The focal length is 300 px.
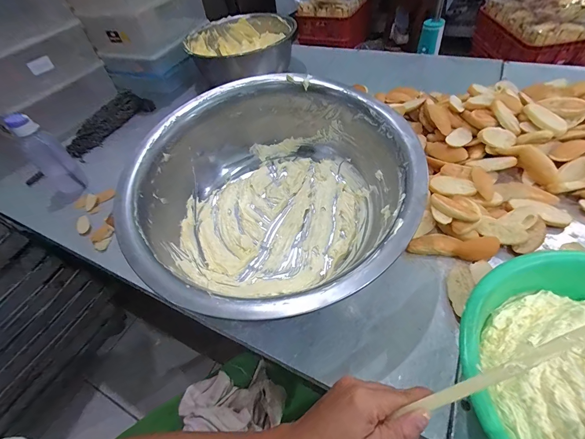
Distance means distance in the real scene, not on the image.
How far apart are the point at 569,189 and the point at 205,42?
1.114 metres

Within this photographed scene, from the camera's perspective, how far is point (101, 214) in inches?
27.24

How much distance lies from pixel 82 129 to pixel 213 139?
57.0 centimetres

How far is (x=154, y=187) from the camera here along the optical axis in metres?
0.529

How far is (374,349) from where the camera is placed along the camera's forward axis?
44.1 centimetres

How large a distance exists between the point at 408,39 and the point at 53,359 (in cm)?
258.9

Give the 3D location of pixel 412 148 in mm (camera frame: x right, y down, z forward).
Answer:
(188, -111, 462)

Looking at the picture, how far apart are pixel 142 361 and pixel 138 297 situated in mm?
238

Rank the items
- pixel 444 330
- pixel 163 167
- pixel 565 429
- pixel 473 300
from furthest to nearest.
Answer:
pixel 163 167 → pixel 444 330 → pixel 473 300 → pixel 565 429

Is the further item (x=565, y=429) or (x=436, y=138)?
(x=436, y=138)

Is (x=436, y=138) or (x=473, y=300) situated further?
(x=436, y=138)

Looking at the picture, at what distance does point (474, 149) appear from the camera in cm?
64.1

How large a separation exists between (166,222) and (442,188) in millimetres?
530

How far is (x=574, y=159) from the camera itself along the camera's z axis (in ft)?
1.899

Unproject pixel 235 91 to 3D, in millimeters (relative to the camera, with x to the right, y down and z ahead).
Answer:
(-115, -262, 602)

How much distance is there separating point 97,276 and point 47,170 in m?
0.360

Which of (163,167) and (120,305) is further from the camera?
(120,305)

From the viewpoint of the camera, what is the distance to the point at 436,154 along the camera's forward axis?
662 mm

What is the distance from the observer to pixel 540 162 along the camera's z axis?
56.8 centimetres

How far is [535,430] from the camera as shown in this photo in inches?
11.04

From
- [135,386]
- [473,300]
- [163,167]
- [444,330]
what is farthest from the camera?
[135,386]

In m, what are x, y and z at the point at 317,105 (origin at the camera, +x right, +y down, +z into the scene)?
(0.050, -0.229, 0.595)

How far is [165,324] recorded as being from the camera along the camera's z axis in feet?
3.583
